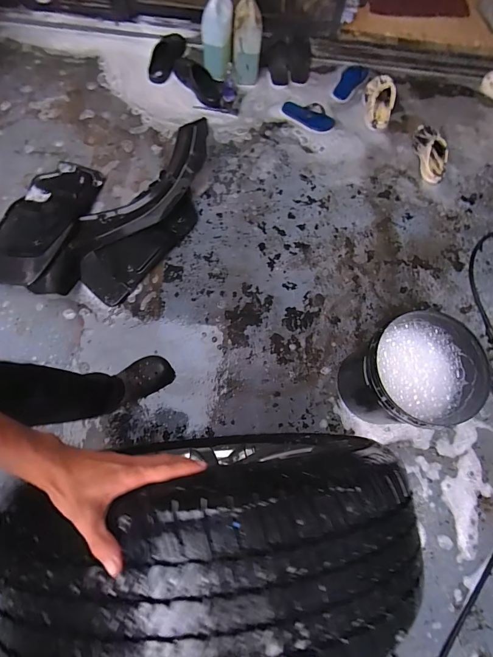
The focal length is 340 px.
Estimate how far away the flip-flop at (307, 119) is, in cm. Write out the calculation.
Opposite edges: (284, 102), (333, 127)
Actual size ≈ 24.3 cm
Size in pixels = √((333 − 284)² + (127 − 102)²) = 55 px
Distance from the camera = focal length × actual size ÷ size in pixels = 340 × 24.3 ÷ 55 = 150.2 cm
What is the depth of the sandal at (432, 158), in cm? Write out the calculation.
Opposite edges: (422, 125), (437, 184)
Actual size ≈ 25.7 cm
Size in pixels = √((437 − 422)² + (184 − 125)²) = 61 px
Distance from the camera = focal length × actual size ÷ size in pixels = 340 × 25.7 ÷ 61 = 143.2 cm
